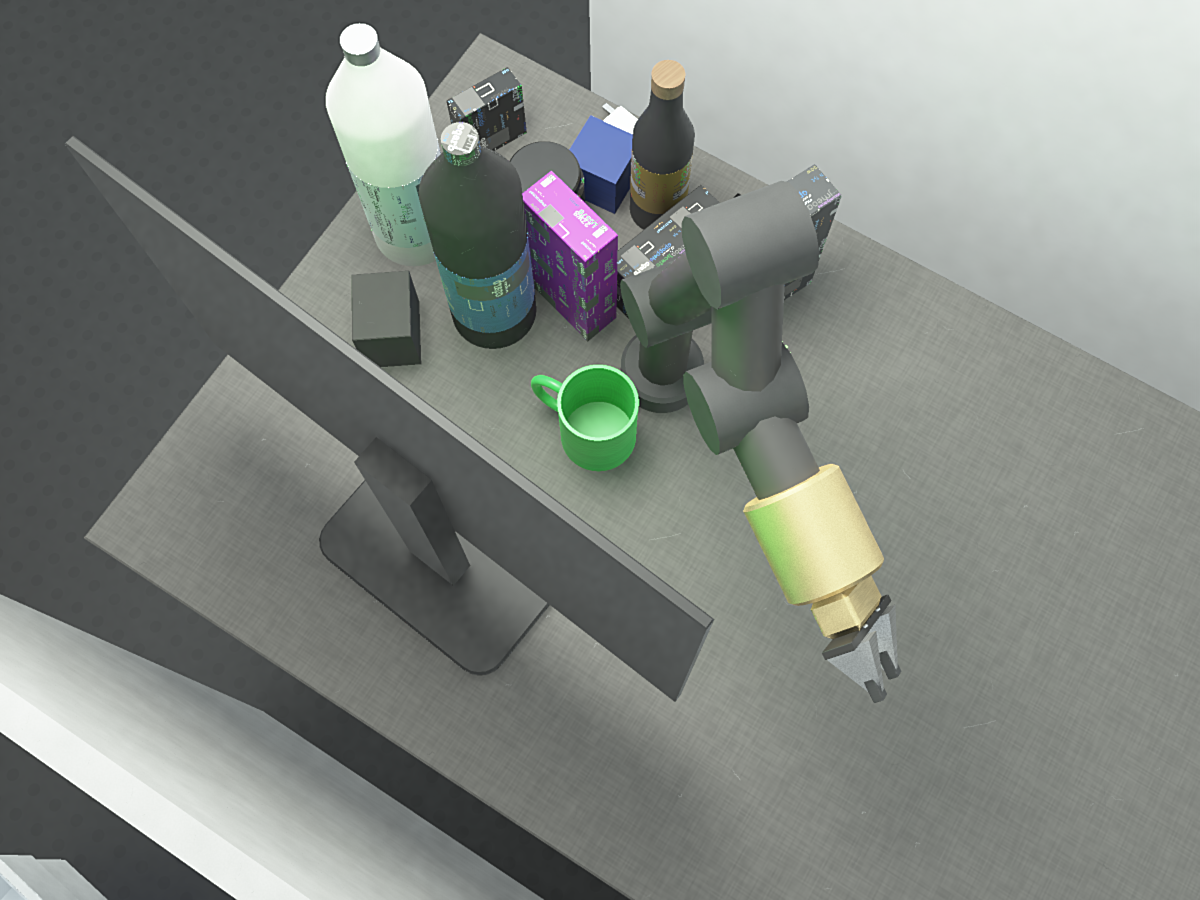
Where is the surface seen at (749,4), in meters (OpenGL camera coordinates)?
(0.180, 0.537, -1.447)

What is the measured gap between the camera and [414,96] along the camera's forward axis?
3.411 ft

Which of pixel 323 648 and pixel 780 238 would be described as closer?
pixel 780 238

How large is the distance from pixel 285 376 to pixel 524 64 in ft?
1.816

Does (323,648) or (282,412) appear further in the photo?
(282,412)

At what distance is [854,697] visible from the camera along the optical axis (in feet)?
3.650

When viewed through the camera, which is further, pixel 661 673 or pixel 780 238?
pixel 661 673

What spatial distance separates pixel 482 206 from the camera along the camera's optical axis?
0.992 meters

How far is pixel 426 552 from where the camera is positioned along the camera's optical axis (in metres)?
1.061

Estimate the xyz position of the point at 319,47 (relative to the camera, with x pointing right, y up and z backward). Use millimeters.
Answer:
(-558, 800, -2386)

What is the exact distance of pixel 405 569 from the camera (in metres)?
1.144

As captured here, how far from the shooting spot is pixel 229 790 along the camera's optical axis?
820 mm

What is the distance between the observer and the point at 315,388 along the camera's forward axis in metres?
0.916

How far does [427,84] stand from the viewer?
235.6cm

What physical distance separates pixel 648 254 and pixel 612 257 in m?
0.079

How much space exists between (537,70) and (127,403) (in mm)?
1164

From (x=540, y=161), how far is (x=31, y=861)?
119.0cm
